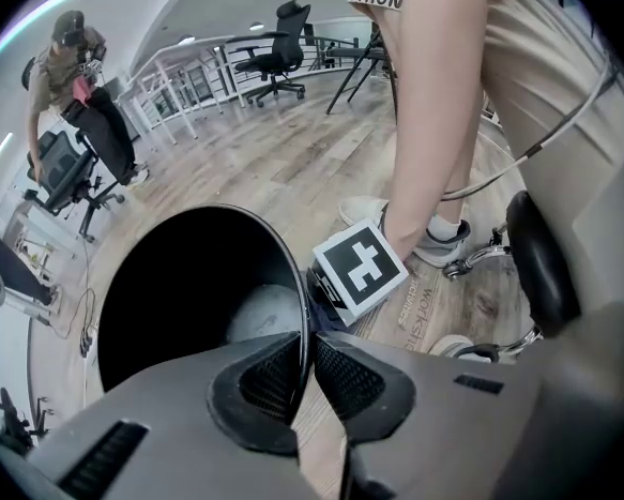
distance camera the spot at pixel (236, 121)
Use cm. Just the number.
108.0
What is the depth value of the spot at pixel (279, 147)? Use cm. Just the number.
69.3
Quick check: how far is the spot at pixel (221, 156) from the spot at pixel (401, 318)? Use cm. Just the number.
104.2
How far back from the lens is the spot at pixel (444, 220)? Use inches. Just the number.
10.4
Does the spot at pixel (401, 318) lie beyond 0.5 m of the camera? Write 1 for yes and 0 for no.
0
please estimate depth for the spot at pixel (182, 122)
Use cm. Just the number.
174.9
